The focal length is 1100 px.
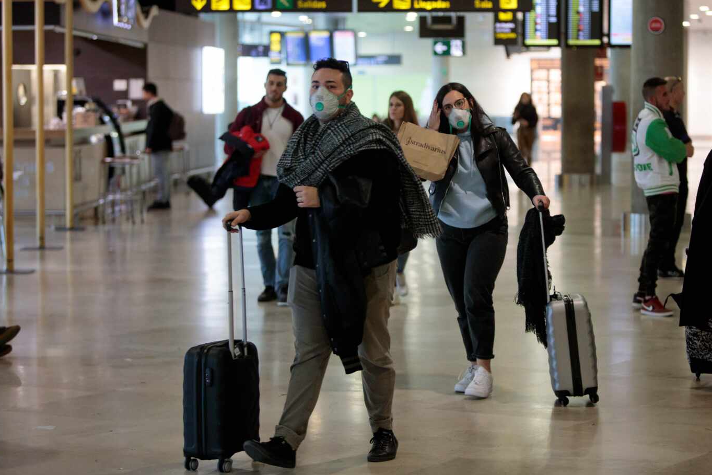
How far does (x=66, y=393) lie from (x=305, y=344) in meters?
1.84

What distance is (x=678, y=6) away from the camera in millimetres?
12313

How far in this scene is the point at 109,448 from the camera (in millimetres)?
4572

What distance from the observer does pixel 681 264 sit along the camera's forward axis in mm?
9968

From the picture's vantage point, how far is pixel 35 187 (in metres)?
14.0

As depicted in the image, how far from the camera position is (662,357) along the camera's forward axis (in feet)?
20.6

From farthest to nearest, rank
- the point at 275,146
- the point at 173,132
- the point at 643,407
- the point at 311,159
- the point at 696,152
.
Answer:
1. the point at 696,152
2. the point at 173,132
3. the point at 275,146
4. the point at 643,407
5. the point at 311,159

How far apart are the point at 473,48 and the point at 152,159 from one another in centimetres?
2888

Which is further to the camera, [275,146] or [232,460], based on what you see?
[275,146]

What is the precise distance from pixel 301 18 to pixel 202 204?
20.8 metres

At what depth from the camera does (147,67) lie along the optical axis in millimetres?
20153

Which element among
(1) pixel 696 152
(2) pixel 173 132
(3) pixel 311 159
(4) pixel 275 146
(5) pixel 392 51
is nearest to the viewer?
(3) pixel 311 159

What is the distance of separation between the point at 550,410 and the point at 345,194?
1.74 meters

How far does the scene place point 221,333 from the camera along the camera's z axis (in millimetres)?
7093

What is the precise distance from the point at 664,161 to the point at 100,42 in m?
14.8

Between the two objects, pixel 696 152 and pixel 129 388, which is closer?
pixel 129 388

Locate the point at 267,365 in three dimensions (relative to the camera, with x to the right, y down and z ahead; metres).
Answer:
(-0.50, 0.72, 6.17)

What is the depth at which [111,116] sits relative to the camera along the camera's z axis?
15398 mm

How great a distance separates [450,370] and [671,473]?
1961mm

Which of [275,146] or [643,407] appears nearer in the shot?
[643,407]

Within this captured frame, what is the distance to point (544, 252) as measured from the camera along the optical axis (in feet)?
17.4

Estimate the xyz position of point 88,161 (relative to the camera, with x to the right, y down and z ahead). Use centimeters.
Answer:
(-349, -99, 1436)

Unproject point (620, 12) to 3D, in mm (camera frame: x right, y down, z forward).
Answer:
(4068, -3457, 16870)
